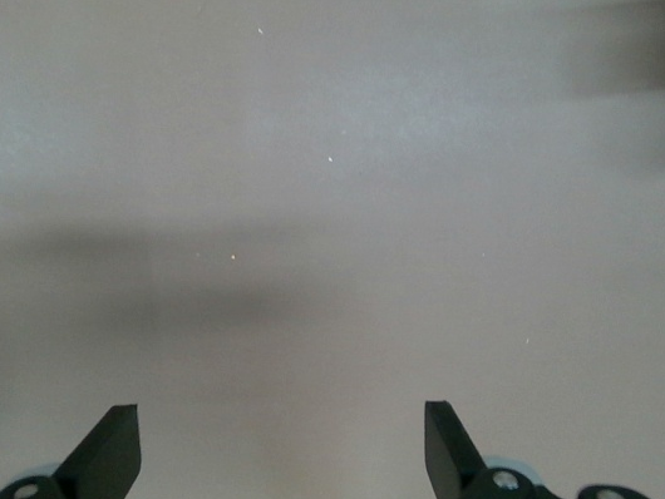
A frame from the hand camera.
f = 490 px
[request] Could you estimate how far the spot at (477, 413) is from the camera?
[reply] ~65.6cm
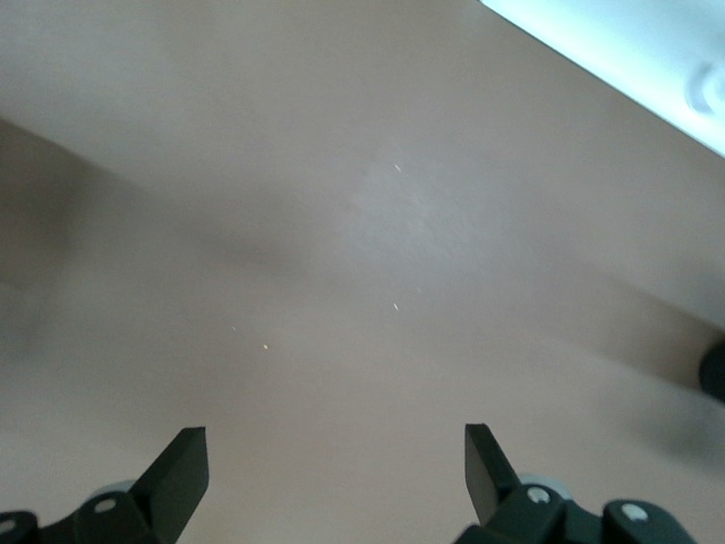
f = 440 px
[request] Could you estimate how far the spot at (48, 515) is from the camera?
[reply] ~56.9cm
